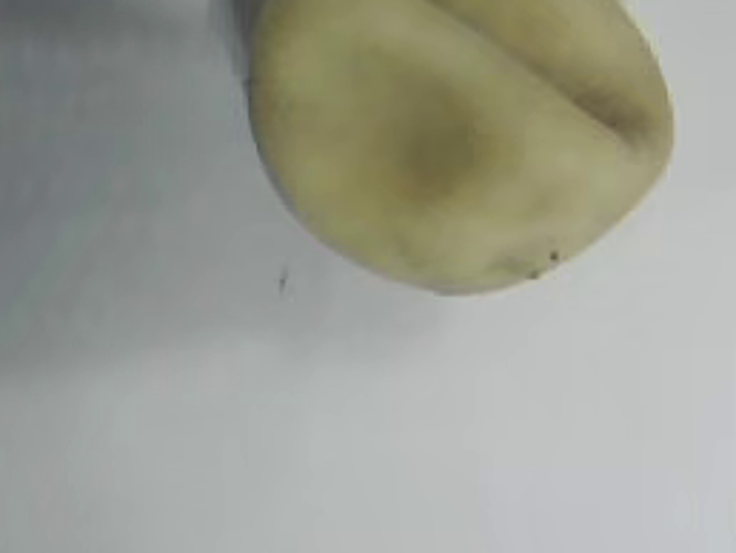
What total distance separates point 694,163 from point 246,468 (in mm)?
89

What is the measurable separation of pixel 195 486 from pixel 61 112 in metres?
0.067

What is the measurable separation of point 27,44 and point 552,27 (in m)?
0.083

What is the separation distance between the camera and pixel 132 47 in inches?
9.17

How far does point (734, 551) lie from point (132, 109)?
0.399 feet

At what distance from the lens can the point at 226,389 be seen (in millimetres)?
247

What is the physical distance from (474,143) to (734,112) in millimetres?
51

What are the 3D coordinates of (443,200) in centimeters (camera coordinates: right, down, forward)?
(1.0, -1.0, 20.2)

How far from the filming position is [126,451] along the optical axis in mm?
249

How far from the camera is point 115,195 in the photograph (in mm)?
238

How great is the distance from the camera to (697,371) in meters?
0.239

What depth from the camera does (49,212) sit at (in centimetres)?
23.9

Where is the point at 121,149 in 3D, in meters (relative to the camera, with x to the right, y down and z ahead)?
(-0.040, -0.020, 0.236)

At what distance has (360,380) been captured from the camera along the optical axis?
245 millimetres

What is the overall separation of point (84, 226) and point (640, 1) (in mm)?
94

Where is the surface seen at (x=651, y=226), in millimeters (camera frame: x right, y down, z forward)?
(44, -8, 234)

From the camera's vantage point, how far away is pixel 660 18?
0.741 feet

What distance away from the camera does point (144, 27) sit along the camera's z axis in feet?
0.762
